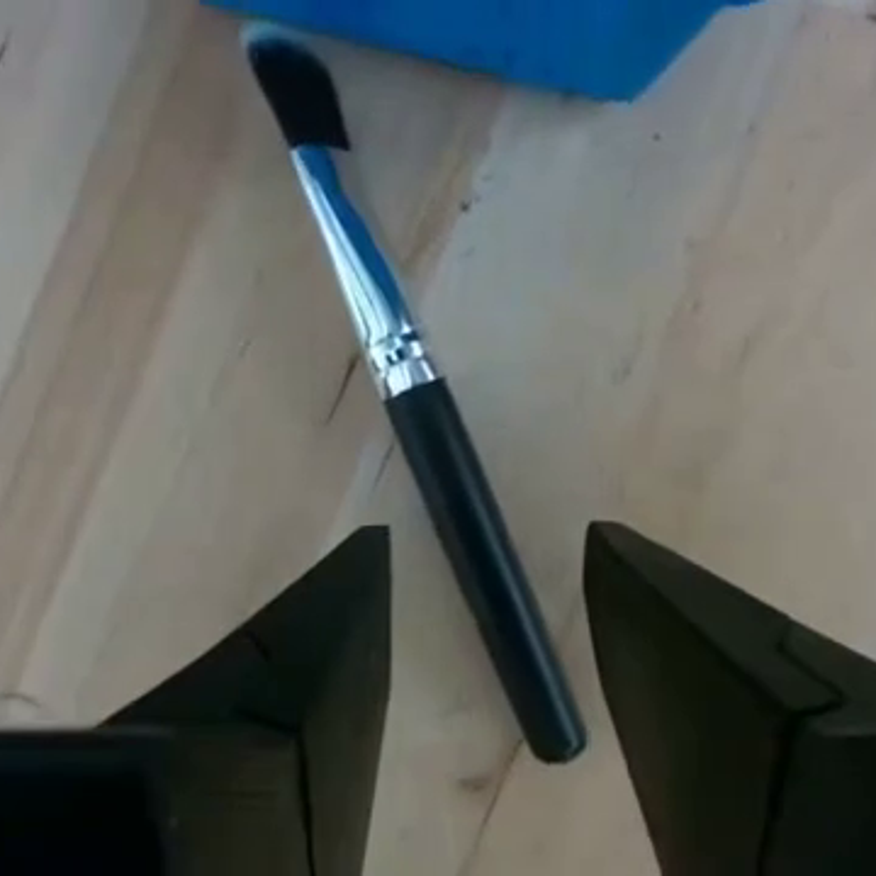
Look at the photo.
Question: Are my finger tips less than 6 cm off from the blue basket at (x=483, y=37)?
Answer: nope

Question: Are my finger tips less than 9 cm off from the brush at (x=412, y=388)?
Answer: yep

